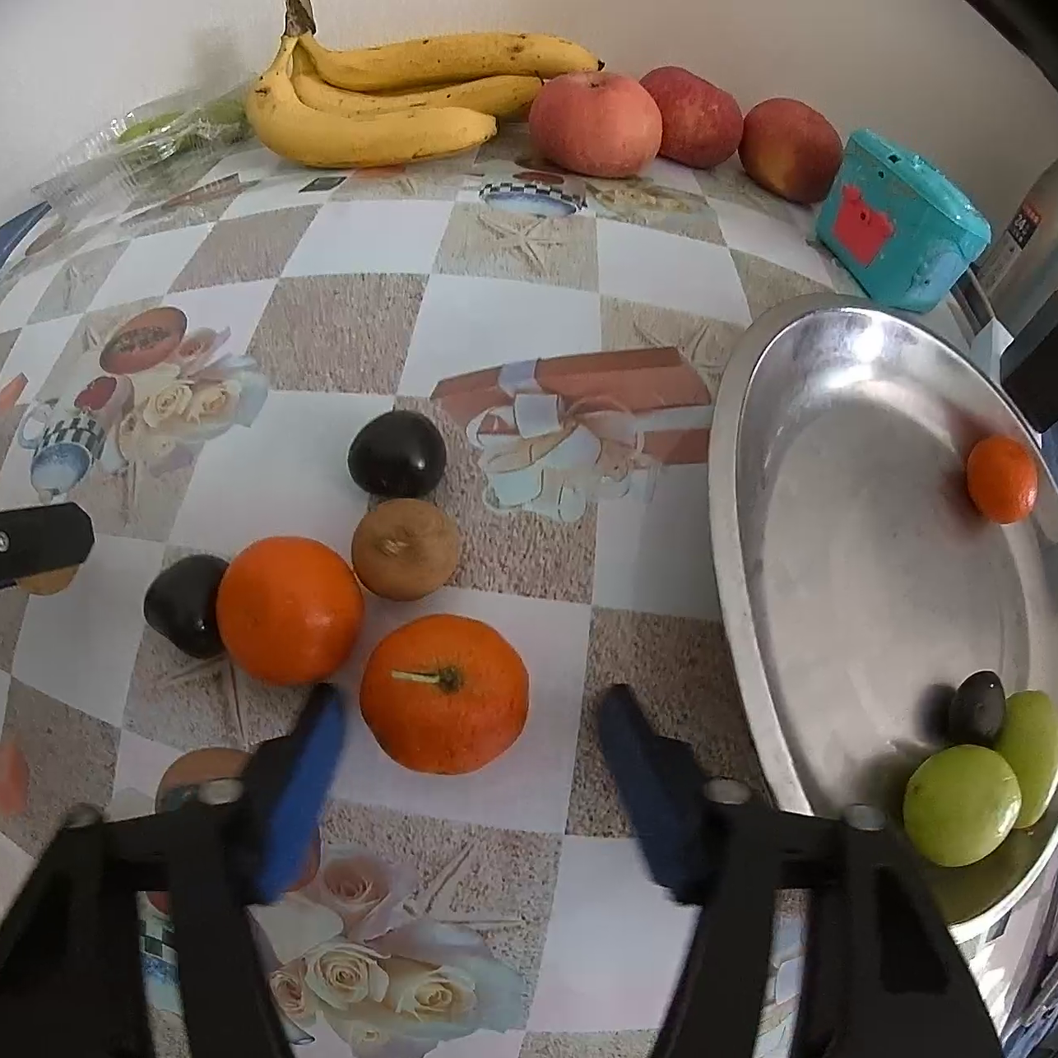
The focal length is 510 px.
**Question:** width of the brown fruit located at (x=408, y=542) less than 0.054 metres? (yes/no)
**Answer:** yes

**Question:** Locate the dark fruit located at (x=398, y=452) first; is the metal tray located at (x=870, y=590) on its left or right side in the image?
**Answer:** right

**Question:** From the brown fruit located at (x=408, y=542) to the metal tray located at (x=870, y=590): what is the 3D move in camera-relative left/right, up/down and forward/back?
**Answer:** 0.150 metres to the right / 0.014 metres down / 0.008 metres forward

